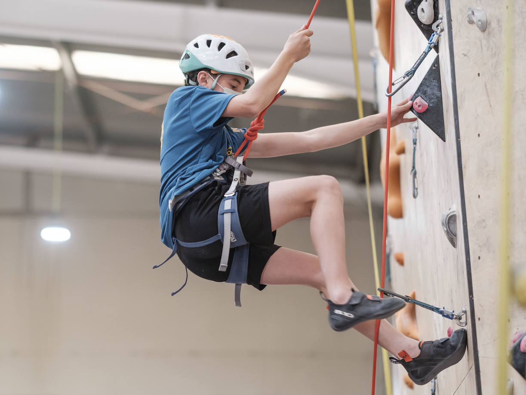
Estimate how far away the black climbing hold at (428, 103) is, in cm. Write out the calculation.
Opposite edges: (436, 55), (444, 141)
True size ≈ 27.0 cm
Apparent size = √((444 − 436)² + (141 − 55)²) = 86 px
Focal length ≈ 1470 px
Depth = focal length × true size / apparent size = 1470 × 27.0 / 86 = 461.5 cm
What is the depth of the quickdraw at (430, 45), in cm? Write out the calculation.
Opposite edges: (442, 22), (388, 97)
True size ≈ 28.6 cm
Apparent size = √((442 − 388)² + (97 − 22)²) = 92 px
Depth = focal length × true size / apparent size = 1470 × 28.6 / 92 = 457.0 cm
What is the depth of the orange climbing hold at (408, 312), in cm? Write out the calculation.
Opposite edges: (413, 290), (418, 340)
True size ≈ 19.4 cm
Apparent size = √((418 − 413)² + (340 − 290)²) = 50 px
Depth = focal length × true size / apparent size = 1470 × 19.4 / 50 = 570.4 cm
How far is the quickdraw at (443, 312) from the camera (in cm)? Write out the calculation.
Opposite edges: (378, 287), (466, 325)
True size ≈ 29.0 cm
Apparent size = √((466 − 378)² + (325 − 287)²) = 96 px
Depth = focal length × true size / apparent size = 1470 × 29.0 / 96 = 444.1 cm
